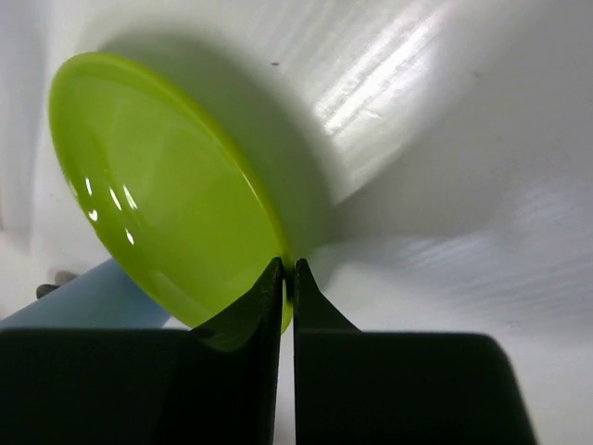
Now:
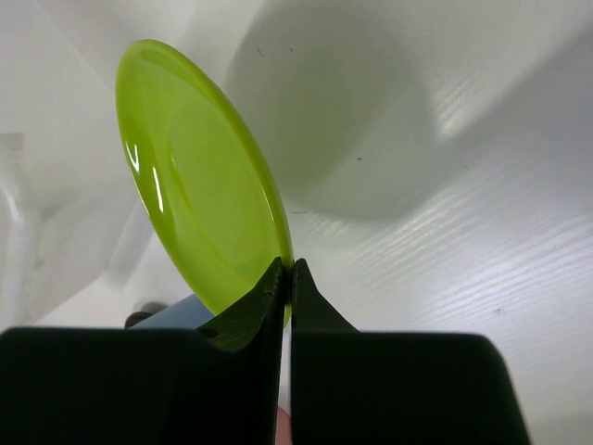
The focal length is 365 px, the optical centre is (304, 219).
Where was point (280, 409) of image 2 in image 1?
on the gripper
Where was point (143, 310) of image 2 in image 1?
[56, 280]
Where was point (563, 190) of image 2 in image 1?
out of view
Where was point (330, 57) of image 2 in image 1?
out of view
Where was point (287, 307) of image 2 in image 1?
on the gripper
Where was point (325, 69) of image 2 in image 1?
out of view
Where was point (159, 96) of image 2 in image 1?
out of view
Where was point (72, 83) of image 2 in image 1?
out of view
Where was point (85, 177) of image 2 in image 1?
out of view
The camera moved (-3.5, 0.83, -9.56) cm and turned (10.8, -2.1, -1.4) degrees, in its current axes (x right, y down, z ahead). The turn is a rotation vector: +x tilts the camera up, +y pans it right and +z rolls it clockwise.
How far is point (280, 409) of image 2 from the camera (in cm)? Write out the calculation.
In image 1: it moves with the camera, so can't triangulate
Depth ≈ 6.1 cm
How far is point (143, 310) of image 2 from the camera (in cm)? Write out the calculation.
In image 1: (56, 280)
Lens distortion: small
Corrected for the turn = (56, 280) rotated by (-10.8, 2.1, 1.4) degrees = (61, 345)
Disparity in x = 61 - 143 = -82 px
Pixels from centre = 61 - 304 = -243 px
Depth = (focal length × move right - pixels from centre × move ahead) / disparity = (365 × (-3.5) - (-243) × (-9.56)) / (-82) = (-1277.5 - 2323.08) / (-82) = -3600.58 / (-82) = 43.9 cm
